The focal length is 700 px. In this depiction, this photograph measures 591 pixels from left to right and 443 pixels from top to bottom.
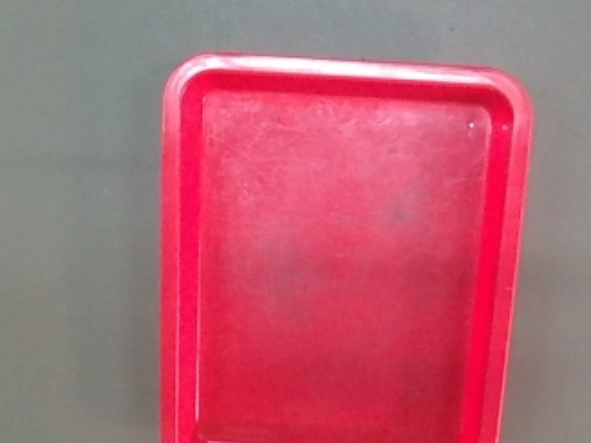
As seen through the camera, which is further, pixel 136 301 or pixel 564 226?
pixel 136 301

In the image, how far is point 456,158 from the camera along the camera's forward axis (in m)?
0.53

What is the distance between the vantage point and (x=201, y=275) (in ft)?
1.82

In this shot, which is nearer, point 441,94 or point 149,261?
point 441,94

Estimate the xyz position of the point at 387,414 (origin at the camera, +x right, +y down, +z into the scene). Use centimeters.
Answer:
(7.5, 15.8, 55.6)

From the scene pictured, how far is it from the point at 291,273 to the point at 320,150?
0.10 meters

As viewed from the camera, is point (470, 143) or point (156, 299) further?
point (156, 299)

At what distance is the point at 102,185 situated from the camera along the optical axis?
556mm

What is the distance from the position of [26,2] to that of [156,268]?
0.22 m

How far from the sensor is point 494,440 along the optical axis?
0.53 m

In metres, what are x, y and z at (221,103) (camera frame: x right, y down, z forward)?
(-0.055, -0.087, 0.539)

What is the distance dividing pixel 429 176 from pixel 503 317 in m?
0.12

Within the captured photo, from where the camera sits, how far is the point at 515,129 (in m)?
0.49

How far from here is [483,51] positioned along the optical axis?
518 millimetres

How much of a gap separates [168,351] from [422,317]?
0.20 meters

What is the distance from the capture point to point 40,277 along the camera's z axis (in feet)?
1.87

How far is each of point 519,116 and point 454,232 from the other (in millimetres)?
99

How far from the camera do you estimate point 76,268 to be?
56.6 cm

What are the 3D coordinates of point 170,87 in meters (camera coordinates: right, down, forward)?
(-0.089, -0.095, 0.516)

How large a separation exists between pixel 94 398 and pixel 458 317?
30.5cm

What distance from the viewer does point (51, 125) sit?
0.55 meters
